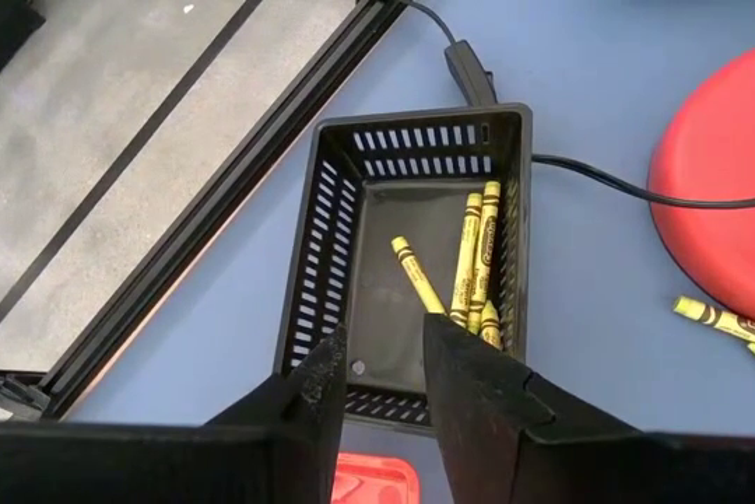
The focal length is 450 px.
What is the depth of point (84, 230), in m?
1.57
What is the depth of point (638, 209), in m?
0.23
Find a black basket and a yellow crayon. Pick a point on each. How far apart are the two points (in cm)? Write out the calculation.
Black basket: pixel (397, 163), depth ≈ 26.4 cm
Yellow crayon: pixel (418, 279), depth ≈ 25.2 cm
Offset across the image ≈ 6.8 cm
Depth offset = 26.4 − 25.2 = 1.2 cm
Distance = √(offset across the image² + depth offset²) = √(6.8² + 1.2²) = 6.9 cm
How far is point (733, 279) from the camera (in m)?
0.19
